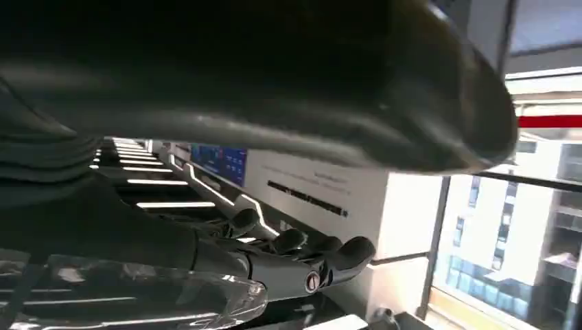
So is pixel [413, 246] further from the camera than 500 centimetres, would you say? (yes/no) no
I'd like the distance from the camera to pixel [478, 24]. 93.5 centimetres
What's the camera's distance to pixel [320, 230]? 361.6 centimetres
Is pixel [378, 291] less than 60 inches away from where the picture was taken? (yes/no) no
